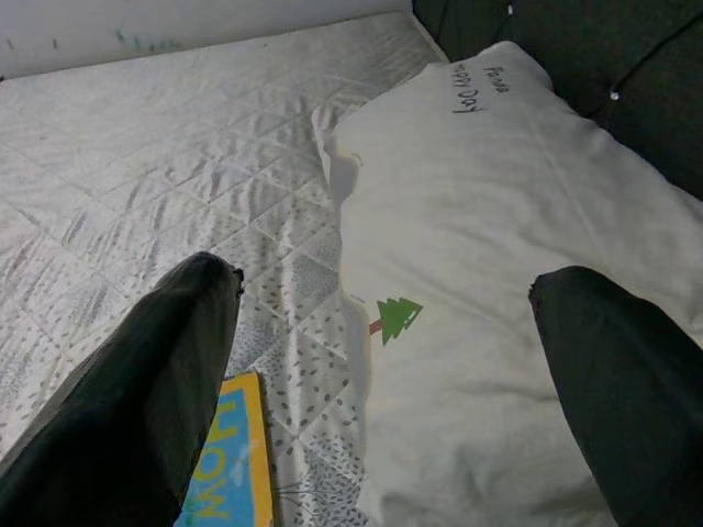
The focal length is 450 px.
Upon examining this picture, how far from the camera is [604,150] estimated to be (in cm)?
42.3

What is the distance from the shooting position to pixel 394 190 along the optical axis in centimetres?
45.9

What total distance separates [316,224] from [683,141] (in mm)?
453

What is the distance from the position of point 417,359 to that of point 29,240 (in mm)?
711

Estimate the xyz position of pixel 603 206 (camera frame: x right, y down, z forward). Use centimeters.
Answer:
(20.3, -4.3, 36.1)

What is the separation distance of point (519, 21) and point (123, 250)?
688 mm

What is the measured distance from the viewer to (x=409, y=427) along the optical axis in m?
0.343

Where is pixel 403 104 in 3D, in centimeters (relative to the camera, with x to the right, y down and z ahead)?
(6.5, -19.7, 56.8)

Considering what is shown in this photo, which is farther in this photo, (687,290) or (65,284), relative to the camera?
(65,284)

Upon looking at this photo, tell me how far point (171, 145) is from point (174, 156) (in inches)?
1.95

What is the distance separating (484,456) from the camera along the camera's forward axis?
1.025 ft

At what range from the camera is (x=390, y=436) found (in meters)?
0.353

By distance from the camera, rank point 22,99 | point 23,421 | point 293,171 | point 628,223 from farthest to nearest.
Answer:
point 22,99, point 293,171, point 23,421, point 628,223

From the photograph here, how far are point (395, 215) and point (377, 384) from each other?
6.38 inches

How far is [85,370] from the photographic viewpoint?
62 mm

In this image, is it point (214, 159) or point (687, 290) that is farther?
point (214, 159)

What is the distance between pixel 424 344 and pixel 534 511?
0.139 m

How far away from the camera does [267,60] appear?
117.7cm

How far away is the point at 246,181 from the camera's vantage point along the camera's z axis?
78.4cm

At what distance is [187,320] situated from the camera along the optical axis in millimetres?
73

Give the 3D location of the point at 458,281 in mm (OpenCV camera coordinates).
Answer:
(85, 18, 360)

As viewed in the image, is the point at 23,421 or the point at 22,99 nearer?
the point at 23,421

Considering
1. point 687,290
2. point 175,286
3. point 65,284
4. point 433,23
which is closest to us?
point 175,286
